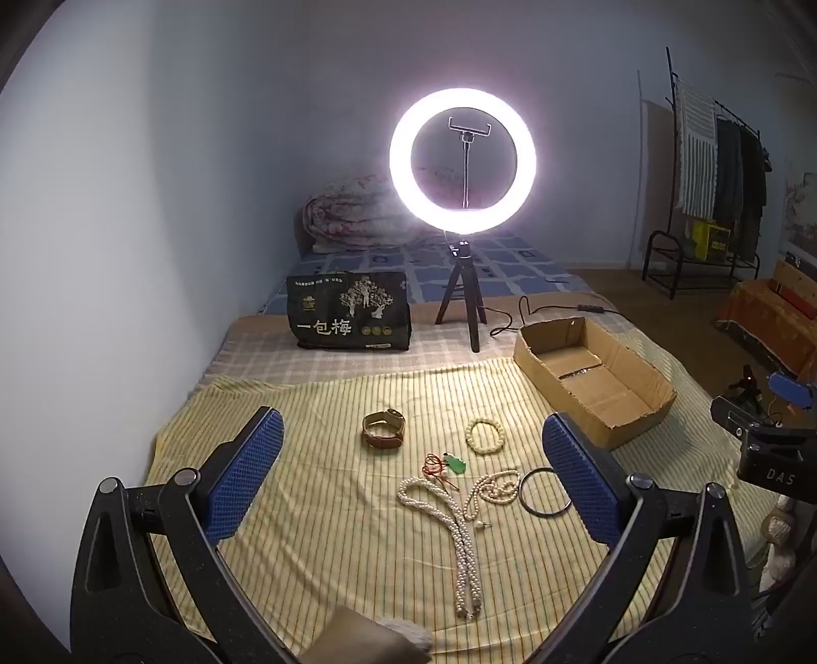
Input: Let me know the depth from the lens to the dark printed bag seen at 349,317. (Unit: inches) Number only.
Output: 22.9
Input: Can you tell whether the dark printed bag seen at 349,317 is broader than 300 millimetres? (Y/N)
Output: N
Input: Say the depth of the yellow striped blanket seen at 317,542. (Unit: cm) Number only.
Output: 26.9
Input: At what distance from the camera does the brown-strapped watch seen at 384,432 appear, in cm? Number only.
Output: 41.9
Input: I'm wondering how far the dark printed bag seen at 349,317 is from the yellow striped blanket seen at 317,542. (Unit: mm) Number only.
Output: 399
